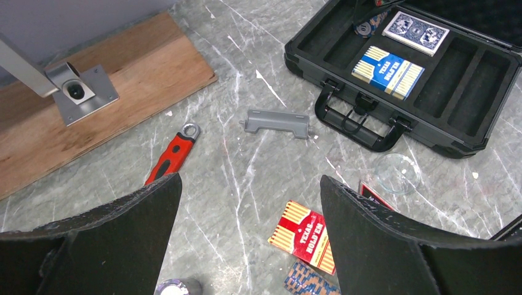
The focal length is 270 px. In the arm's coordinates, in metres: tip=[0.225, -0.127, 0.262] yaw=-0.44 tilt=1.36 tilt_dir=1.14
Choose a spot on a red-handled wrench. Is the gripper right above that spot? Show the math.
Red-handled wrench: pixel (175, 155)
Going straight down, the gripper lands at: (263, 243)
Gap right in the image ≈ -0.140 m
Gap up in the image ≈ 0.129 m
Image right, in the arm's axes = (cos(yaw), sin(yaw)) = (cos(-0.44), sin(-0.44)) = (0.905, -0.426)
Image up, in the arm's axes = (-sin(yaw), cos(yaw)) = (0.426, 0.905)
Move = gap right × image right + gap up × image up = -0.140 × (0.905, -0.426) + 0.129 × (0.426, 0.905) = (-0.072, 0.176) m
New position = tip + move = (0.225, -0.127) + (-0.072, 0.176) = (0.153, 0.049) m
Length of the move = √((-0.072)² + 0.176²) = 0.190 m
Lined up (within 0.02 m)? 0.190 ≥ 0.02, so no
